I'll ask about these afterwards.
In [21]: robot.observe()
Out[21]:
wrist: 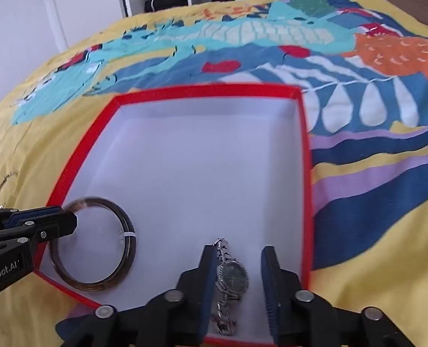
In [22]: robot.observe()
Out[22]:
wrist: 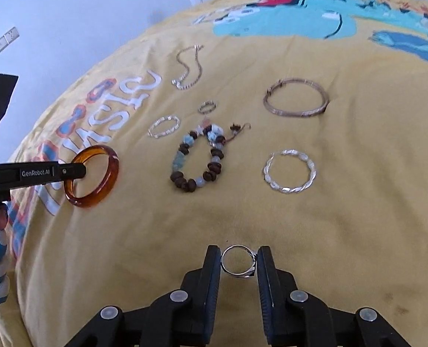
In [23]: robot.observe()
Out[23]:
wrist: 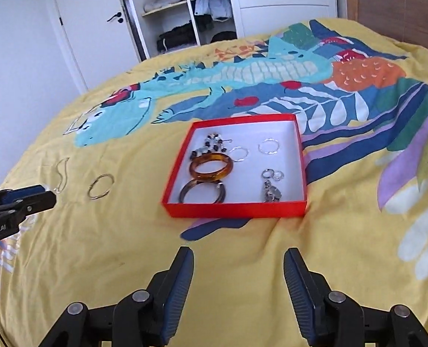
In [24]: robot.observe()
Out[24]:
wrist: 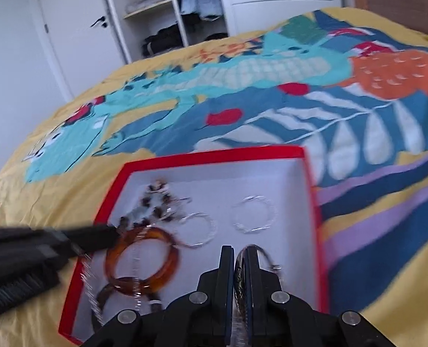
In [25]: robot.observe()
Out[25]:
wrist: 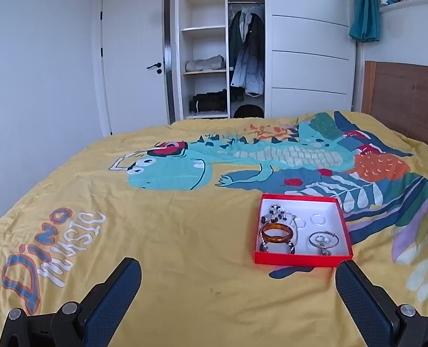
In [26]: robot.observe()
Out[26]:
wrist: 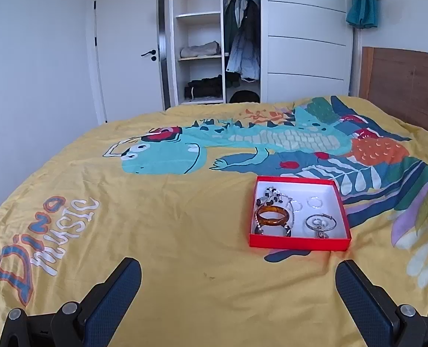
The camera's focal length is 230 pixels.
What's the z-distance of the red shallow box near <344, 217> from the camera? Roughly 0.430 metres
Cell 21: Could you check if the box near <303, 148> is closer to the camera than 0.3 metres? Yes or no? Yes
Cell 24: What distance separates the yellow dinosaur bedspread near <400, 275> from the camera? Roughly 0.111 metres
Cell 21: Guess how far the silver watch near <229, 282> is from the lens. Roughly 0.128 metres
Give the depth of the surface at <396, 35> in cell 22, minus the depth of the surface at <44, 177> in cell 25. -1.317 metres
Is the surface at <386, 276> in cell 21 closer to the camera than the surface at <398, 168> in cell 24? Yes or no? Yes
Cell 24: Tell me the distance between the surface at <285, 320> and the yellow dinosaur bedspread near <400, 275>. Roughly 0.121 metres
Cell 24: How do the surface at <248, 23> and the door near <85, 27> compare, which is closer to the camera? The surface at <248, 23>
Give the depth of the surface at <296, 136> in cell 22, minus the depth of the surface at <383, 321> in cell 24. 0.097 metres
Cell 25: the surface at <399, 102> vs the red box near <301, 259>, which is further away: The surface at <399, 102>
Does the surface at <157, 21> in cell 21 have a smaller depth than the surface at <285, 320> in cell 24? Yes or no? No
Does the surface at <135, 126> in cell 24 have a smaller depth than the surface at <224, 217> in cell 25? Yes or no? Yes
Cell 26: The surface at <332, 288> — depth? Roughly 0.311 metres
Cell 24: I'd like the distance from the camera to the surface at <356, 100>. Roughly 0.297 metres
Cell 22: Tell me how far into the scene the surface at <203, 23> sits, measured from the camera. Roughly 0.529 metres
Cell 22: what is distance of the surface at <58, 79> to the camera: Roughly 1.129 metres
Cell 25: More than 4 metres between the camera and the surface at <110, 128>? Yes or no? No
